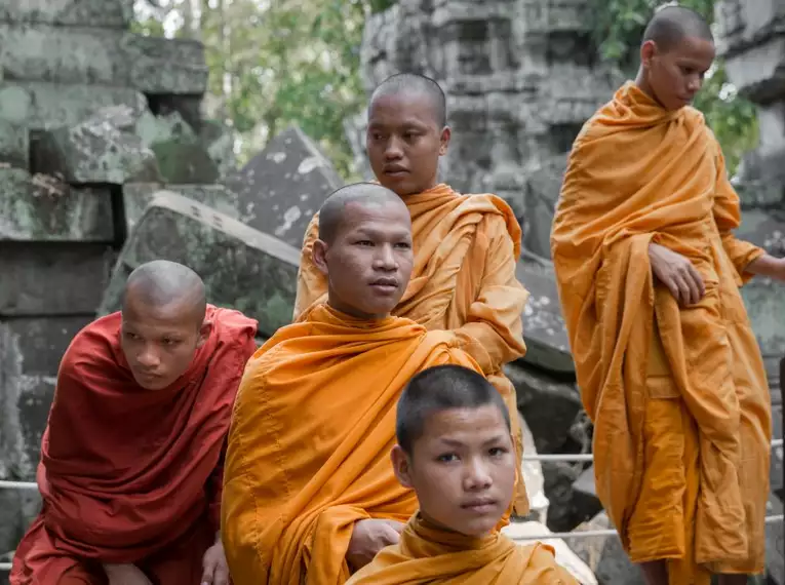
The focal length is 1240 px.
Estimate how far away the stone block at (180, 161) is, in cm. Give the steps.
Opposite edges: (156, 162), (215, 162)
Physical size: about 26.8 cm
Size in pixels = 215 - 156 = 59 px
Depth = focal length * physical size / size in pixels = 1240 * 26.8 / 59 = 563.3 cm
